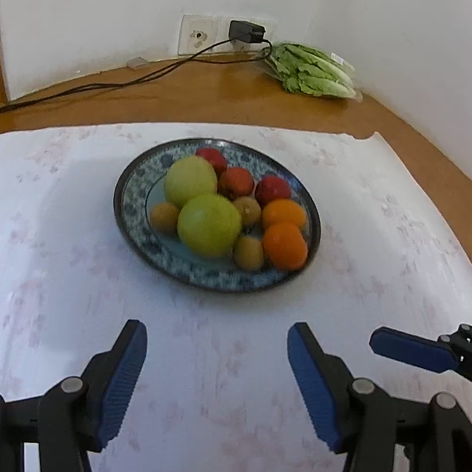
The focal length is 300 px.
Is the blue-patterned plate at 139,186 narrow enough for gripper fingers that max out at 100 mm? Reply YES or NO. NO.
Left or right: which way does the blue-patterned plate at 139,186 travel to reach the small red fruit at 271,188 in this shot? right
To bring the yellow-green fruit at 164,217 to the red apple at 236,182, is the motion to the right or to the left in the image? right
